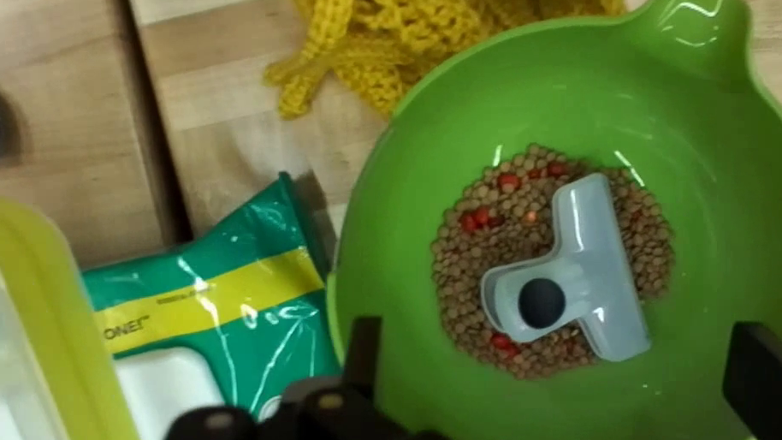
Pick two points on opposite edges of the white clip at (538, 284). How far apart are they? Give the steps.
Physical span ≈ 7.1 cm
Endpoints: (481, 299), (628, 262)
Span in pixels = √((628 − 481)² + (299 − 262)²) = 152 px
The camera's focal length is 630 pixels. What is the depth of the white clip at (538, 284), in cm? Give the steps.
Depth = focal length × physical span ÷ span in pixels = 630 × 7.1 ÷ 152 = 29.4 cm
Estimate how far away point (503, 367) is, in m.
0.316
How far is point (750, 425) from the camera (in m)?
0.149
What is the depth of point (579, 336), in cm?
31.6
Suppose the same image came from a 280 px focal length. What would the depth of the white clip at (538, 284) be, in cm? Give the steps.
Depth = focal length × physical span ÷ span in pixels = 280 × 7.1 ÷ 152 = 13.1 cm
